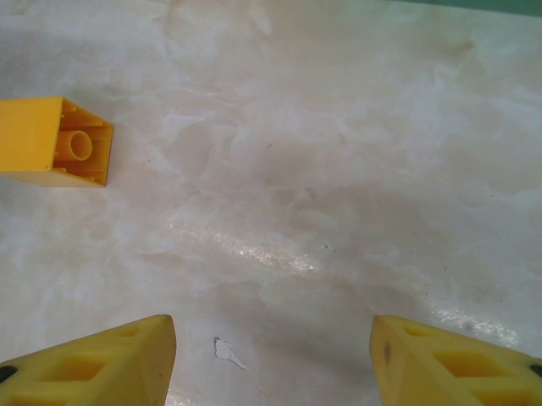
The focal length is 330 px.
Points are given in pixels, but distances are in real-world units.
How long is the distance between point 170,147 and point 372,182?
0.301 ft

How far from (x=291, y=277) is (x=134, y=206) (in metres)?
0.080

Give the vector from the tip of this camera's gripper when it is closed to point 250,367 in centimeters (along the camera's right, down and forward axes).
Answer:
(-0.9, 2.8, 3.8)

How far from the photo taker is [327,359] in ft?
0.411

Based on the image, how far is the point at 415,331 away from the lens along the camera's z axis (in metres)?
0.080

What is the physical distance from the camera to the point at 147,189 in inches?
6.08

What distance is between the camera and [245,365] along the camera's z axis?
132 millimetres

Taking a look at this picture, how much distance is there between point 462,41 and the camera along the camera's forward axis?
133 mm

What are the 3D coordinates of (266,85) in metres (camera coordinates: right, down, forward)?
(-0.002, -0.054, 0.149)

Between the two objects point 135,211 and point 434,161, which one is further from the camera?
point 135,211

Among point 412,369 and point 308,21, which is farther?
point 308,21

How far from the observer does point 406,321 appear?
0.084 meters

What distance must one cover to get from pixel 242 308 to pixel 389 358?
0.225 feet

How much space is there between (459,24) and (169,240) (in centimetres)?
15.2

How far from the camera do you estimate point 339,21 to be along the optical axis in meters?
0.146

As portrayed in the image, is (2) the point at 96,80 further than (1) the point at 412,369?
Yes

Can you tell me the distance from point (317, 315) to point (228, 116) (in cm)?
9.4

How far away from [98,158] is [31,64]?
0.261 feet

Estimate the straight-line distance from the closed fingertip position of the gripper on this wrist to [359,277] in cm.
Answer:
4.8

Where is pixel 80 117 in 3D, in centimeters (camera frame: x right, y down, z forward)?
(-8.6, -4.0, 14.9)

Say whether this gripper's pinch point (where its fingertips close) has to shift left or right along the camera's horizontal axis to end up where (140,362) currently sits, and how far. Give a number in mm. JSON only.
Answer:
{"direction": "left", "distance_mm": 29}

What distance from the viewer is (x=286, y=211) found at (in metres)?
0.138

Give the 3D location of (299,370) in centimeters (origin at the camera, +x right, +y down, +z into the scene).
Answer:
(1.1, 6.3, 12.7)

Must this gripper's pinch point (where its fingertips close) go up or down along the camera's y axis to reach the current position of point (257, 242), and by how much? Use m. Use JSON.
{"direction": "up", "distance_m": 0.020}

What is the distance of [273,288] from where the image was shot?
5.28 inches

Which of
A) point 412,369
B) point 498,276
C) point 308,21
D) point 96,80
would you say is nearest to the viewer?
point 412,369

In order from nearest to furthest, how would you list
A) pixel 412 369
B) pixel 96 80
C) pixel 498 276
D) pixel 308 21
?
pixel 412 369
pixel 498 276
pixel 308 21
pixel 96 80
